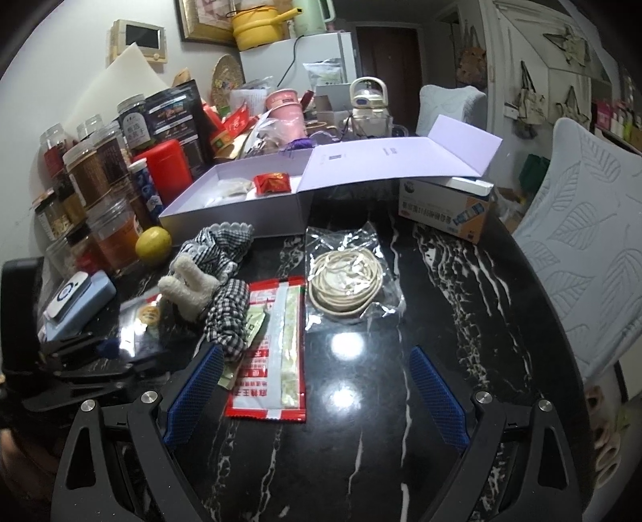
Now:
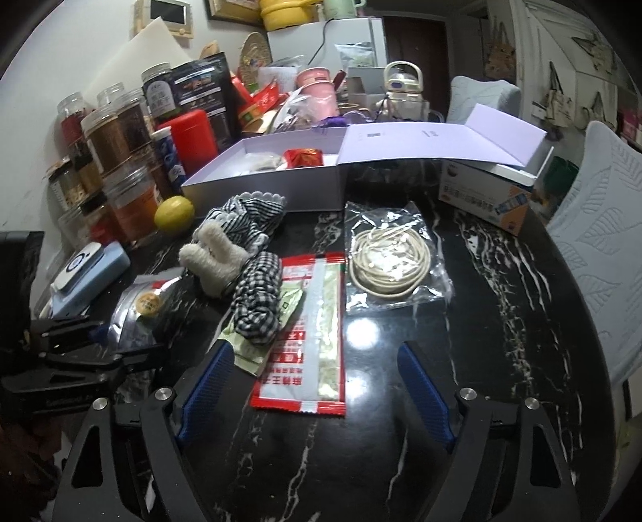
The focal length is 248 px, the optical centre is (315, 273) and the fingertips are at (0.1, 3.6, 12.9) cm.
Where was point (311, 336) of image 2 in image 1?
[274, 353]
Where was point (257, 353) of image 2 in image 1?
[228, 370]
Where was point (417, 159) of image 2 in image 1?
[373, 180]
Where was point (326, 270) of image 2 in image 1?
[287, 293]
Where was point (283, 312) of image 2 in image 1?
[249, 333]
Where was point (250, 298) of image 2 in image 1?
[219, 323]
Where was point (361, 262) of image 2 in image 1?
[319, 284]
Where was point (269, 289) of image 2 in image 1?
[235, 314]
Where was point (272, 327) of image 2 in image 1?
[238, 347]
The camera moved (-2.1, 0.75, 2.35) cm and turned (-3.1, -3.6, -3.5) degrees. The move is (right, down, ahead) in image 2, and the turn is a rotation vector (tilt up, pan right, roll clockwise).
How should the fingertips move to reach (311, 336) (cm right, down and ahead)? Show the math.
Same point in image 1: (274, 353)
Lens distortion: too large to triangulate
Depth ≈ 16.5 cm
Right of the camera = (x - centre x) * depth / focal length = (311 - 315) * 16.5 / 248 = -0.3 cm
Down from the camera = (y - centre y) * depth / focal length = (336 - 273) * 16.5 / 248 = 4.2 cm
From the fingertips = (right, down, depth) - fingertips = (-0.3, 4.2, 16.5) - (0.1, 3.6, 12.9) = (-0.4, 0.6, 3.6) cm
Between the fingers? no
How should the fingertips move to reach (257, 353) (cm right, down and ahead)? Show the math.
Same point in image 1: (228, 370)
Lens distortion: too large to triangulate
Depth ≈ 15.4 cm
Right of the camera ≈ -3.9 cm
Down from the camera ≈ 5.3 cm
From the fingertips = (right, down, depth) - fingertips = (-3.9, 5.3, 15.4) - (0.1, 3.6, 12.9) = (-4.0, 1.7, 2.5) cm
Between the fingers? no
